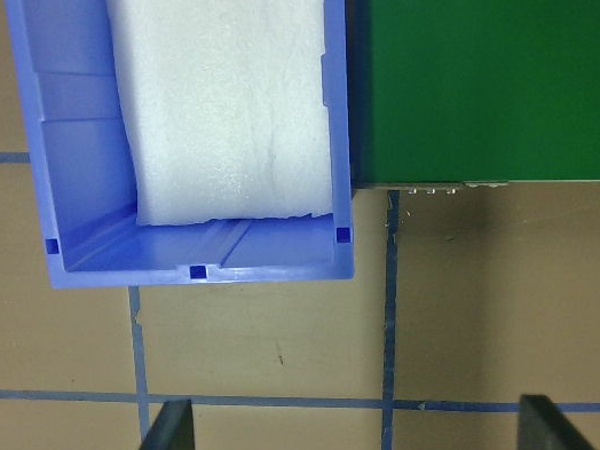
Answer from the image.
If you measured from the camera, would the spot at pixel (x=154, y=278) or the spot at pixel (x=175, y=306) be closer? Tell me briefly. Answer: The spot at pixel (x=154, y=278) is closest.
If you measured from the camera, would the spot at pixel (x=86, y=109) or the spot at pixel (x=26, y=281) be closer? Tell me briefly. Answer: The spot at pixel (x=86, y=109) is closest.
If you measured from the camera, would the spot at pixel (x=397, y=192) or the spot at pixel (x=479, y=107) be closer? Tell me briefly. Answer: The spot at pixel (x=479, y=107) is closest.
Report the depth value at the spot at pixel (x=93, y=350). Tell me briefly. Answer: Estimated at 20.3 inches.
